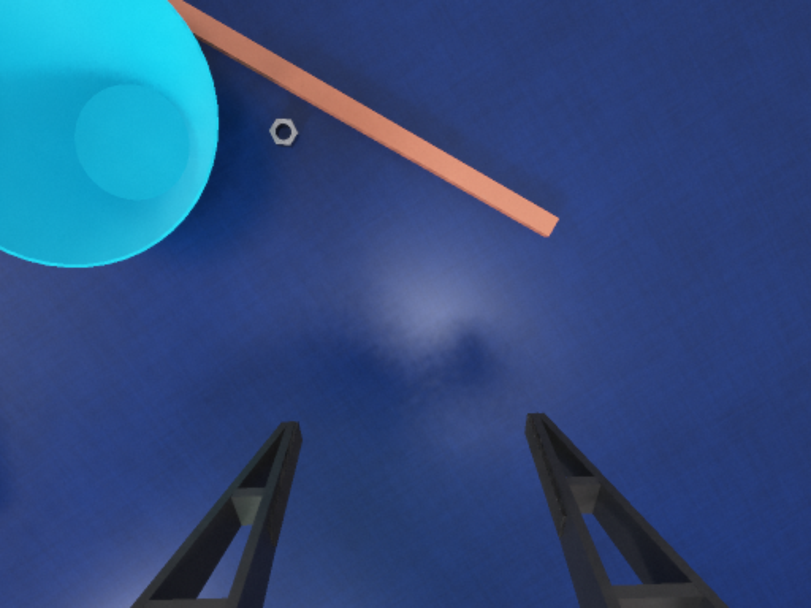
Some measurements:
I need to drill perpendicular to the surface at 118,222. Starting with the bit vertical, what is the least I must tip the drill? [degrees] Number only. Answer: 58
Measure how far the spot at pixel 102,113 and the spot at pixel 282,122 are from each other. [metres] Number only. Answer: 0.07
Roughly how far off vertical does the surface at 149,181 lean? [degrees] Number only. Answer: 90
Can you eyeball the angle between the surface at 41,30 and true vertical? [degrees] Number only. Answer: 32
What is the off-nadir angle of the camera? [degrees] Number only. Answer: 8
